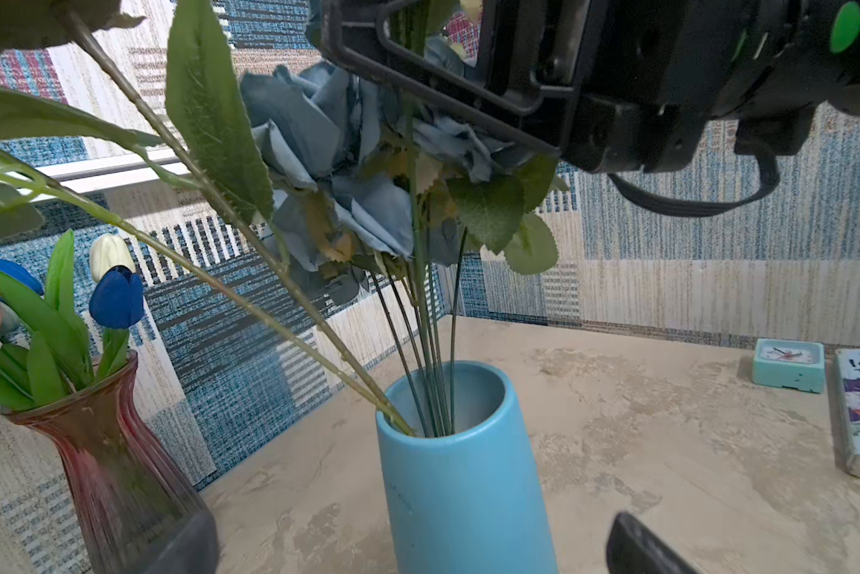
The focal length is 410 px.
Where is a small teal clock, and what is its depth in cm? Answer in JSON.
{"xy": [789, 363], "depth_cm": 47.0}
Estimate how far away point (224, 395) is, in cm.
59.4
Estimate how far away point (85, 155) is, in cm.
45.8
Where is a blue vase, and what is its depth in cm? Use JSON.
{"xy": [464, 495], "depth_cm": 17.5}
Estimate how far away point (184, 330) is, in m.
0.552
